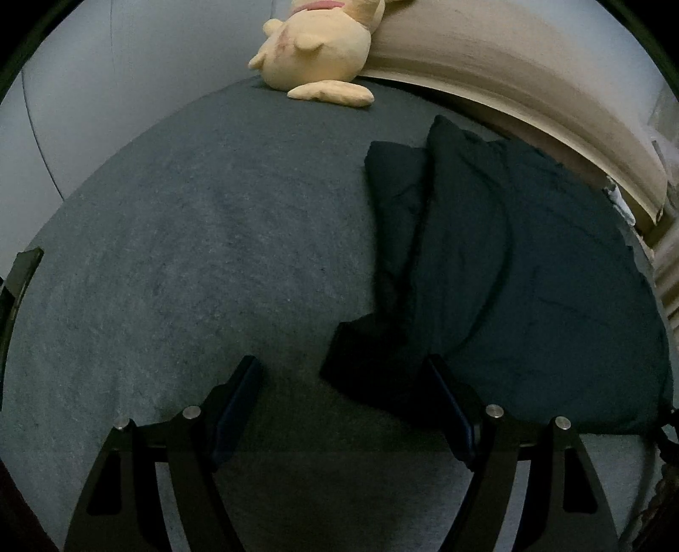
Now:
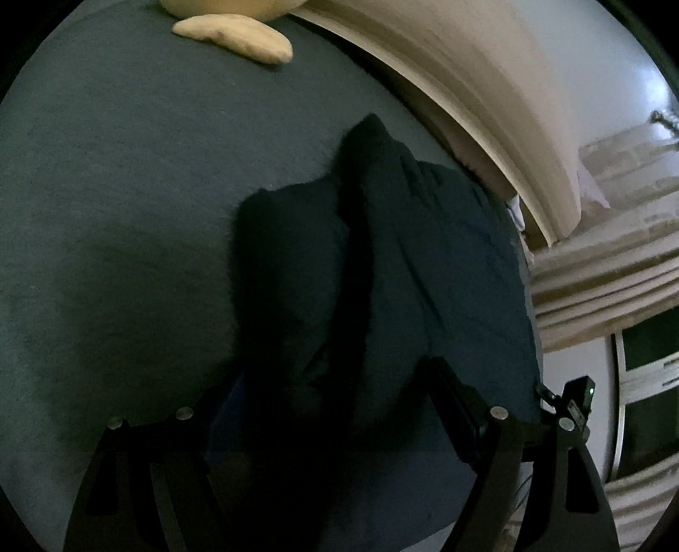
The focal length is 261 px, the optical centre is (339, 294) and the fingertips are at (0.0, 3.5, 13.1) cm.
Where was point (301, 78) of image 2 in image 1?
[387, 112]
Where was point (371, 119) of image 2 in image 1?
[438, 118]
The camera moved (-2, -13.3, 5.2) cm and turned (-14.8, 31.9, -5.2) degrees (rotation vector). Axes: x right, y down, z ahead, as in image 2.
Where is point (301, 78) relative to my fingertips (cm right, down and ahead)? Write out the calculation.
Same point in image 1: (387, 112)
Lens distortion: large, but it has little effect on this depth
Corrected for the turn = (387, 112) rotated by (14.8, -31.9, 5.2) degrees = (255, -26)
Disparity in y = -26 - 78 = -104 px
Pixels from centre = -26 - 294 = -320 px
Depth = (focal length * move down - pixels from centre * move ahead) / disparity = (261 * (-13.3) - (-320) * 5.2) / (-104) = (-3471.3 - (-1664)) / (-104) = -1807.3 / (-104) = 17.4 cm
Right of the camera ≈ -3.4 cm
Down from the camera ≈ -19.6 cm
Offset = (right, down, depth) - fingertips = (-3.4, -19.6, 17.4) - (0.0, 3.5, 13.1) = (-3.4, -23.1, 4.3) cm
Between the fingers? no
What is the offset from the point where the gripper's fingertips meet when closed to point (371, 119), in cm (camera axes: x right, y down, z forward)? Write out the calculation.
Same point in image 1: (438, 118)
Lens distortion: too large to triangulate
Depth by eye ≈ 18.7 cm
Right of the camera ≈ 2.8 cm
Down from the camera ≈ -15.1 cm
Offset = (right, down, depth) - fingertips = (2.8, -15.1, 18.7) - (0.0, 3.5, 13.1) = (2.8, -18.6, 5.6) cm
Between the fingers? no
